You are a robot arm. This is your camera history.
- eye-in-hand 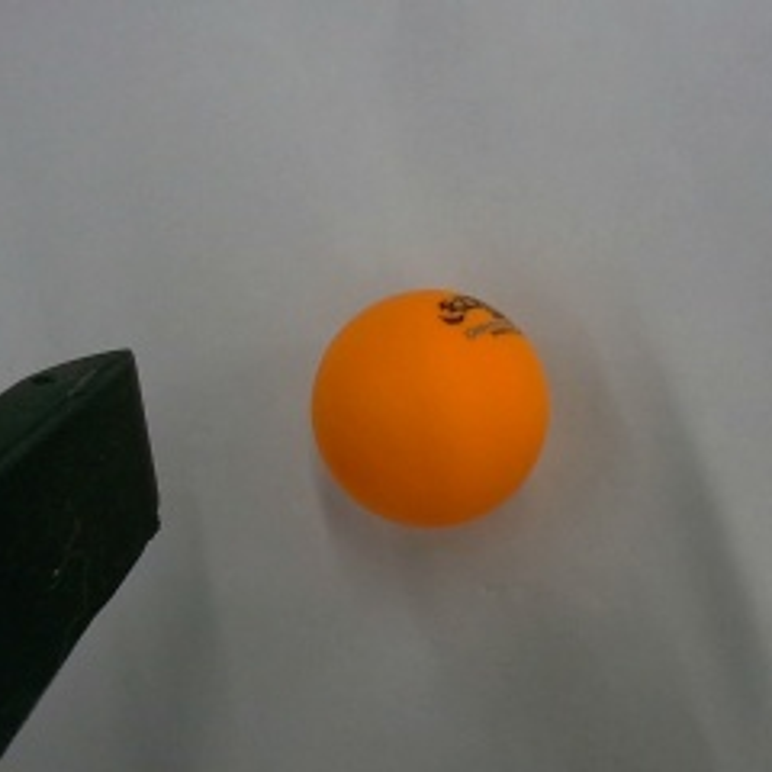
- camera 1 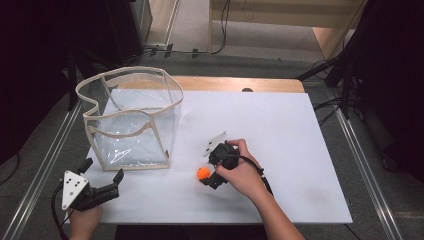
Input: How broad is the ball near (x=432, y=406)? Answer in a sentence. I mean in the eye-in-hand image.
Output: The real width of the ball near (x=432, y=406) is roughly 3.8 cm.
